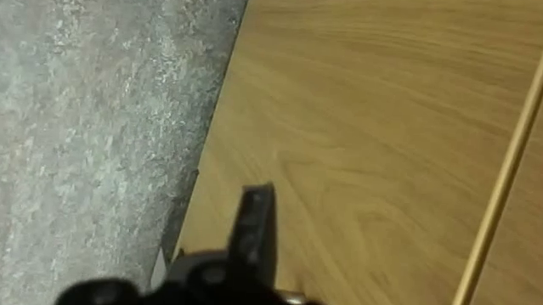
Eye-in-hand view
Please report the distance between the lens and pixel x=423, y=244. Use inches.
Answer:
approximately 11.9 in
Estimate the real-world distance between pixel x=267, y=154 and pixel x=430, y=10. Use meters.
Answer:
approximately 0.243 m
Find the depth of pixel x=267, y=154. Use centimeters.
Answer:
approximately 55.6 cm
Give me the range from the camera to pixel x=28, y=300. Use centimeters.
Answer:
approximately 89.4 cm
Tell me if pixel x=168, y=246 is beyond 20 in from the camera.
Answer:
yep
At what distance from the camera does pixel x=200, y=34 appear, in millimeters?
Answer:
approximately 860 mm
